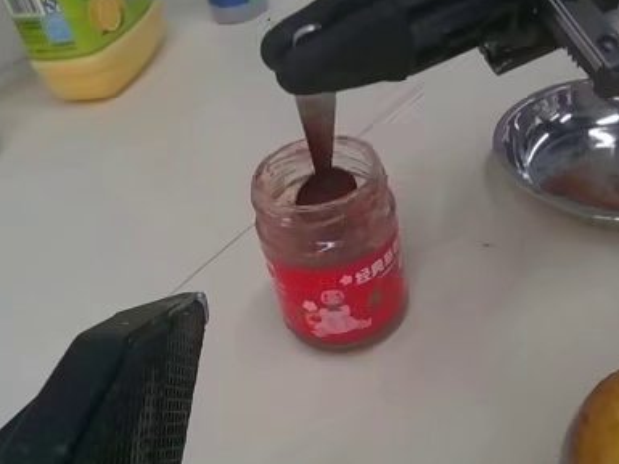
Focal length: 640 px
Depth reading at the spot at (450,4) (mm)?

The depth of the spot at (450,4) is 188 millimeters.

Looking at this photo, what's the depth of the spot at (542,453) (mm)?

Seen from the camera, the spot at (542,453) lies at a depth of 226 millimeters.

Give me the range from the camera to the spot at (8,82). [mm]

Looking through the camera, the spot at (8,82) is about 617 millimeters away.

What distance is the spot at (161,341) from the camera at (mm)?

The spot at (161,341) lies at roughly 83 millimeters from the camera.

